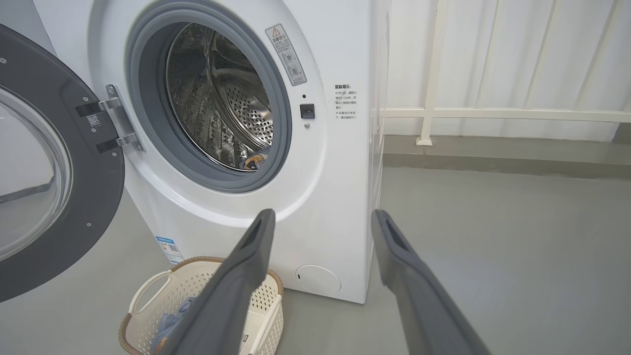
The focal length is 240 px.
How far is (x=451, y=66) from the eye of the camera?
1.001 metres

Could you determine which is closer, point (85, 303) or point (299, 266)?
point (299, 266)

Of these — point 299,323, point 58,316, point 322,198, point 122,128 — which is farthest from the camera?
point 58,316

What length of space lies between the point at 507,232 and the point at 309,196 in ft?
2.170

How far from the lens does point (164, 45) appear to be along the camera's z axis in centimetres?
43.1

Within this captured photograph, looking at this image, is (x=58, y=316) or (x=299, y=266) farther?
(x=58, y=316)

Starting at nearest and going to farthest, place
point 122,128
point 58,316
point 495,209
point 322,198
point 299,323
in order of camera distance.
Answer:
point 322,198, point 122,128, point 299,323, point 58,316, point 495,209

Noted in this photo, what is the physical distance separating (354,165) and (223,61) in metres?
0.567

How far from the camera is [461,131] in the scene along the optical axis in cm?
118.8

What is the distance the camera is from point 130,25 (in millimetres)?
368

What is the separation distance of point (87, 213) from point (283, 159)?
38.7 cm

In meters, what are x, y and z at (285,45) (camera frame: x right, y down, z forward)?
(-0.038, -0.174, 0.324)

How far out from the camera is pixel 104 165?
17.76 inches

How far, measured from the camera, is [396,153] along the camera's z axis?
1.096m

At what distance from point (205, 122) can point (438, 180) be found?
2.924ft

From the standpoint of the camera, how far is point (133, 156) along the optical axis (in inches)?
20.34

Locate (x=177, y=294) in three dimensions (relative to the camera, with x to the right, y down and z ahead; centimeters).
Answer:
(-30.8, 26.8, 54.1)

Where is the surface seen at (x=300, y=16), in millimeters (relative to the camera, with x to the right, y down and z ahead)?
(-16, -190, 286)

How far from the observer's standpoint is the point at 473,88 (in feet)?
3.321

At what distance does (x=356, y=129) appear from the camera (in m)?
0.336

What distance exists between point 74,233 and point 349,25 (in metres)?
0.580

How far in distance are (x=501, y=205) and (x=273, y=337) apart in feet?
2.730
